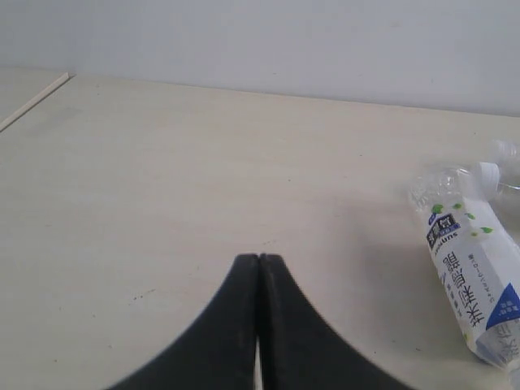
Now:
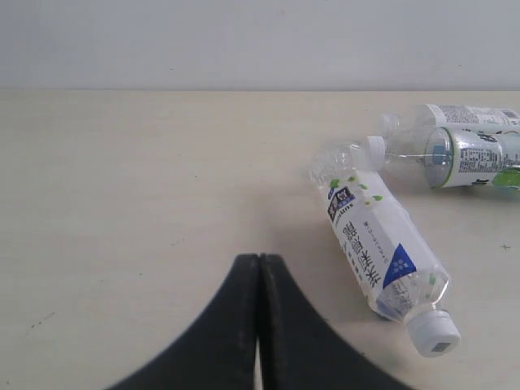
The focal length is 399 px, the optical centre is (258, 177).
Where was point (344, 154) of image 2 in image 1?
[449, 178]
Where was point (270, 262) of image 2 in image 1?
on the gripper
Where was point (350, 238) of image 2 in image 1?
[451, 269]
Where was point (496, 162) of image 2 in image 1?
out of view
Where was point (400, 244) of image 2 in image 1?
[510, 285]
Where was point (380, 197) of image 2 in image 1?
[490, 230]
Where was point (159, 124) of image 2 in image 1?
[259, 130]
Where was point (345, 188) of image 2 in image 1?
[449, 216]
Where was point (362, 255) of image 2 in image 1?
[464, 290]
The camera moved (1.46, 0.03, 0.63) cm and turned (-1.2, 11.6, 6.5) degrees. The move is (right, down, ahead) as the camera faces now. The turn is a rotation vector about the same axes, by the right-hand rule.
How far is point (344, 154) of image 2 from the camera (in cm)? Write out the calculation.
Same point in image 1: (449, 178)
Lens distortion: small
Corrected for the turn = (449, 178) rotated by (1.2, -11.6, -6.5) degrees = (356, 154)
Parallax in x = 356 - 344 = 12 px
Pixels from centre = 356 - 258 = 98 px
Depth = (focal length * move right - pixels from centre * move ahead) / parallax = (399 * 1.46 - 98 * 0.63) / 12 = (582.54 - 61.74) / 12 = 520.8 / 12 = 43.4 cm
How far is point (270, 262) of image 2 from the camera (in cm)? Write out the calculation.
Same point in image 1: it moves with the camera, so can't triangulate
Depth by eye: about 10.9 cm
